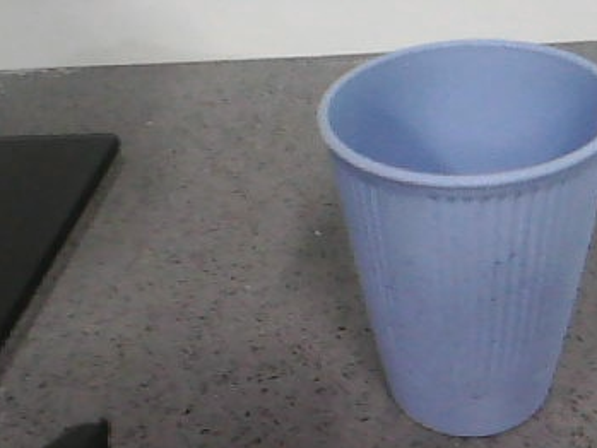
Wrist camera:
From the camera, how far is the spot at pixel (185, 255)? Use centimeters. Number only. 36.6
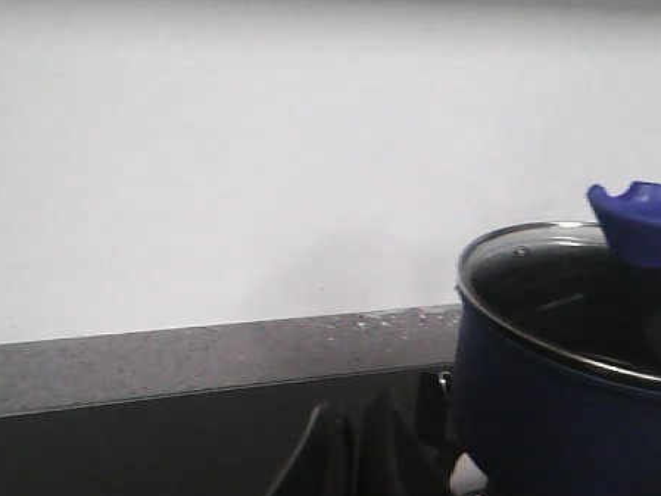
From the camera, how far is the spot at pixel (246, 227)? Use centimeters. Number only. 57.0
